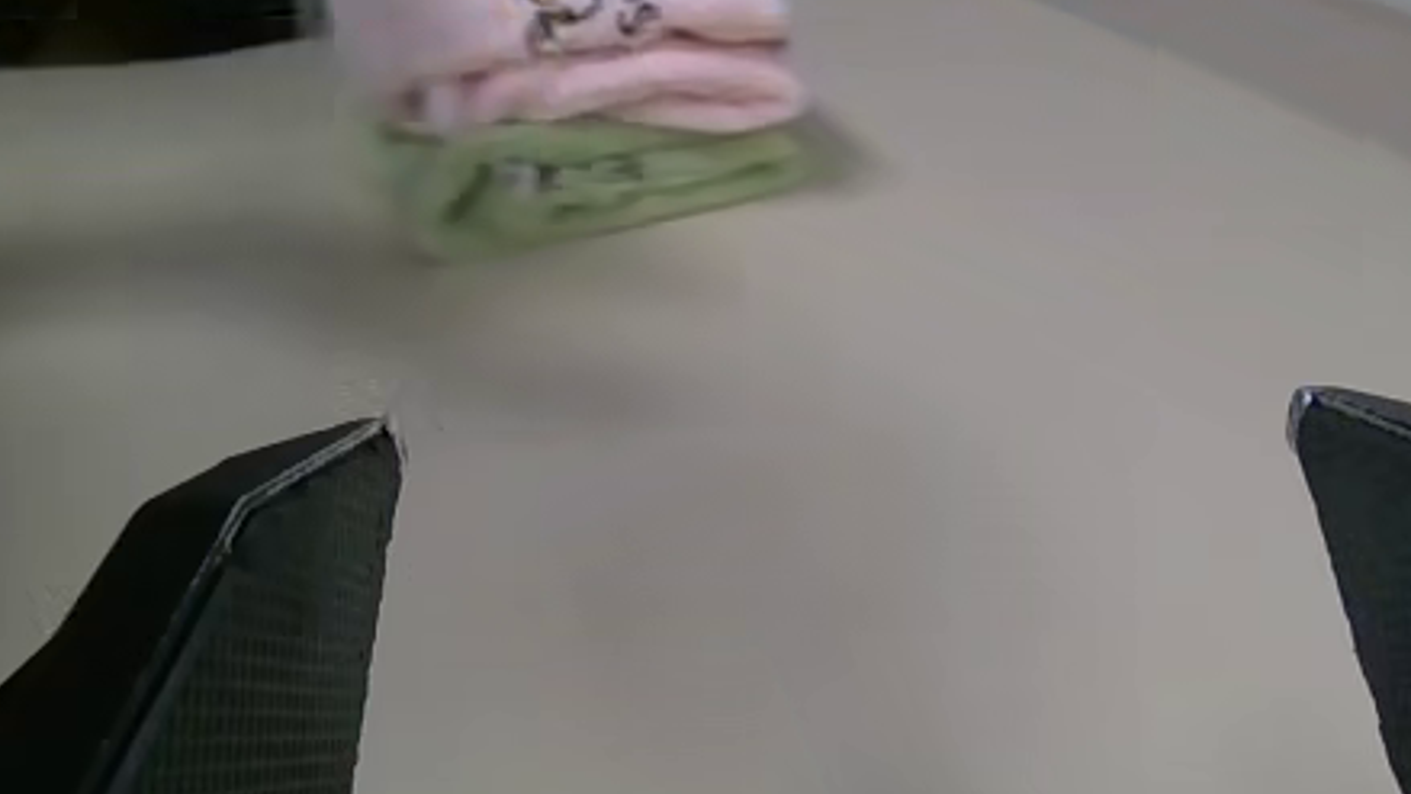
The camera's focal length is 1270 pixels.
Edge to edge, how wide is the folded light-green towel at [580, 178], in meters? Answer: Roughly 0.042 meters.
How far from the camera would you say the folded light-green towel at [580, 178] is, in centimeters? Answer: Looks like 46.8 centimeters.
